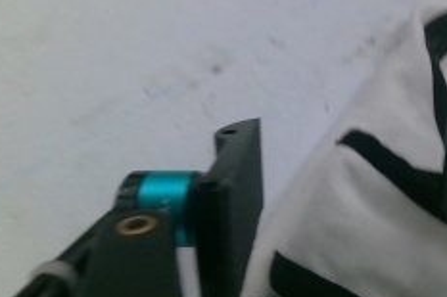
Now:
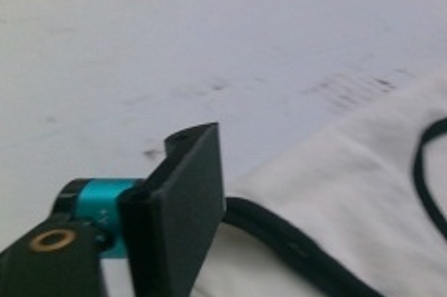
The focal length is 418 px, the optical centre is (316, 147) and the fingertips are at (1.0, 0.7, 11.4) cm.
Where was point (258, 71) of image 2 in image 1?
[271, 26]
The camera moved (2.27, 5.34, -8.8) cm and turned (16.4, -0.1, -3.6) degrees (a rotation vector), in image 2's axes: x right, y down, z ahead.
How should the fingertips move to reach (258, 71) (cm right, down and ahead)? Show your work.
In image 1: (271, 26)
Lens distortion: small
Without the rotation = (271, 26) rotated by (-16.4, 0.1, 3.6) degrees = (277, 146)
Shift in y = 146 - 71 = 75 px
Pixels from centre = 146 - 147 = -1 px
Depth = (focal length * move down - pixels from centre * move ahead) / shift = (418 * 5.34 - (-1) * (-8.8)) / 75 = (2232.12 - 8.8) / 75 = 2223.32 / 75 = 29.6 cm
Right of the camera = (x - centre x) * depth / focal length = (258 - 316) * 29.6 / 418 = -4.1 cm
Down from the camera = (y - centre y) * depth / focal length = (71 - 147) * 29.6 / 418 = -5.4 cm
Offset = (right, down, depth) - fingertips = (-4.1, -5.4, 29.6) - (1.0, 0.7, 11.4) = (-5.1, -6.1, 18.2) cm
Would the fingertips close on that exact spot? no
